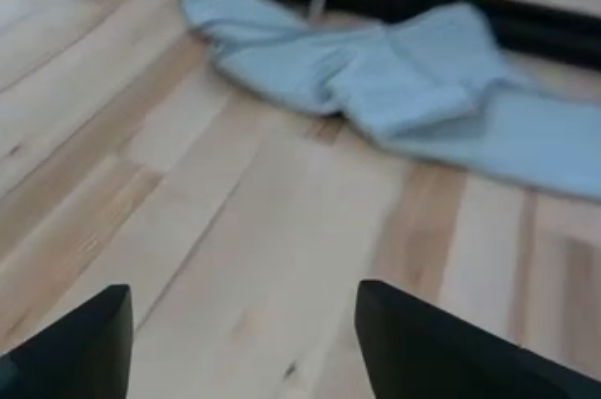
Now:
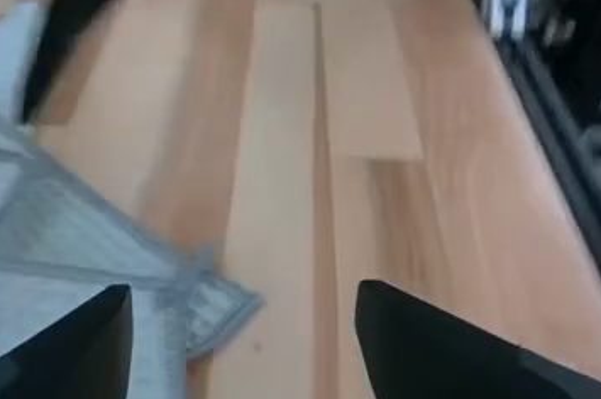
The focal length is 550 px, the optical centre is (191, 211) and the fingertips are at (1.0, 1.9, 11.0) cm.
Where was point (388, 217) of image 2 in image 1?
[573, 287]
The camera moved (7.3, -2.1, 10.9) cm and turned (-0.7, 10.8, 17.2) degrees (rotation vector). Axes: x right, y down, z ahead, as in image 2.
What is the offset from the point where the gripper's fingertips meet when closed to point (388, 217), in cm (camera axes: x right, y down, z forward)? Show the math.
Match in image 1: (573, 287)
Lens distortion: too large to triangulate
Estimated depth ≈ 23.0 cm
Right of the camera = (x - centre x) × depth / focal length = (388 - 191) × 23.0 / 550 = 8.2 cm
Down from the camera = (y - centre y) × depth / focal length = (217 - 211) × 23.0 / 550 = 0.3 cm
Offset = (right, down, depth) - fingertips = (8.2, 0.3, 23.0) - (1.0, 1.9, 11.0) = (7.2, -1.6, 12.0) cm
Would closing now pinch that exact spot? no
